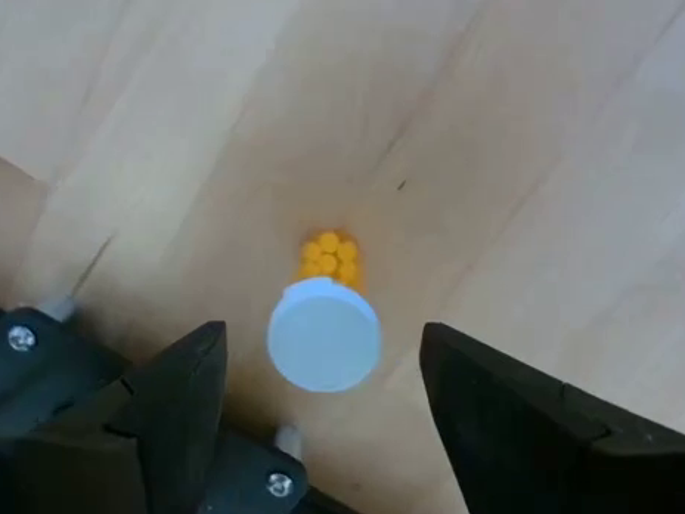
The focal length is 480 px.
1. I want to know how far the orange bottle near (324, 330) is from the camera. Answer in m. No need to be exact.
0.11 m from the camera.
